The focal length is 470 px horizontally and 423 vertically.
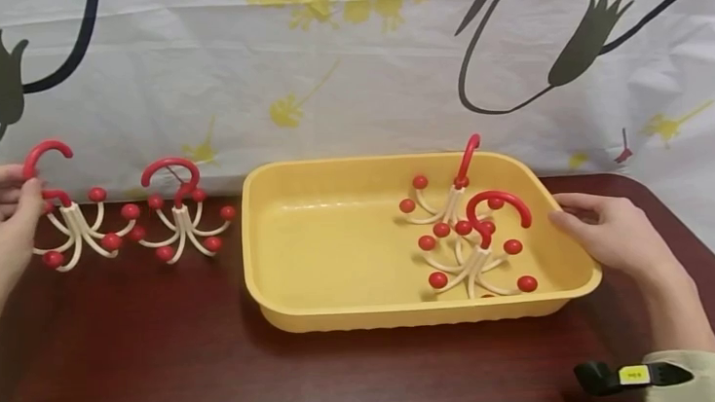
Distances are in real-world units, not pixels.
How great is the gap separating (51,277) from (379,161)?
0.42 metres

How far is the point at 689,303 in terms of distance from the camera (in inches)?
16.29

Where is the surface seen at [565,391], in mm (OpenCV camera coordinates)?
(195, 202, 457)

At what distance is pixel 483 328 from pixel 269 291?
9.10 inches

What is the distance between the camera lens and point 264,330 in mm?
470

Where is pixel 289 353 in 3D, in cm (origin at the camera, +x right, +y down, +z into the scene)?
(-6.8, 17.1, 45.3)

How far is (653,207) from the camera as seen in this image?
0.68 m

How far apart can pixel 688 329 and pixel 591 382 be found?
0.09 meters

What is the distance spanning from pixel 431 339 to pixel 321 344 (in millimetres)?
113

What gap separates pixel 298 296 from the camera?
49.9 centimetres

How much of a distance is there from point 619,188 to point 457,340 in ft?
1.29

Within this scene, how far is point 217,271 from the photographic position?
1.718 ft

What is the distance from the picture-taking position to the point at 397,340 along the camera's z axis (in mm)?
480

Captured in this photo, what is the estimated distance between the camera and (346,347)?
1.533 ft

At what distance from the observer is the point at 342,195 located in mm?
615

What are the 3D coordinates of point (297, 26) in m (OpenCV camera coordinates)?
(-0.059, -0.186, 0.459)

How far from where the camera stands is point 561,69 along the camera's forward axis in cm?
56.1

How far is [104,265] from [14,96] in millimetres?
216
